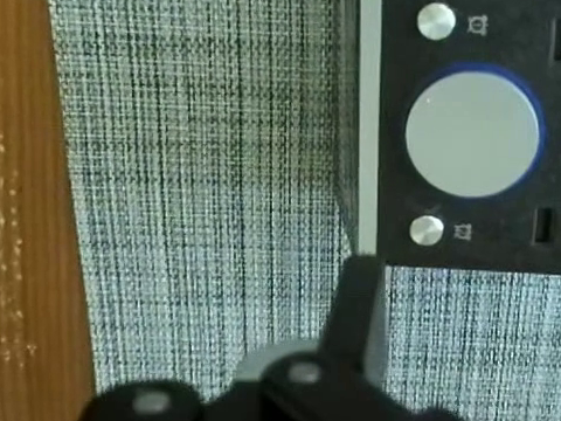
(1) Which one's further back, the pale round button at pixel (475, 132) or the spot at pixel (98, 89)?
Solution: spot at pixel (98, 89)
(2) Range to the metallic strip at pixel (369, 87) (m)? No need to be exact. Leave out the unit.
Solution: 0.25
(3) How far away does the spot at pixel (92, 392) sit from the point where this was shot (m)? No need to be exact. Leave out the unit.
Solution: 0.40
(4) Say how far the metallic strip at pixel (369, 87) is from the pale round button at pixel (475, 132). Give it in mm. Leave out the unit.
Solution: 35
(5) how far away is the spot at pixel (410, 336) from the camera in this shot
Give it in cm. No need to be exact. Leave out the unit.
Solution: 36
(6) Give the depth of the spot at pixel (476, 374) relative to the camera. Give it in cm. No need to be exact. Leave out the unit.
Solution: 36
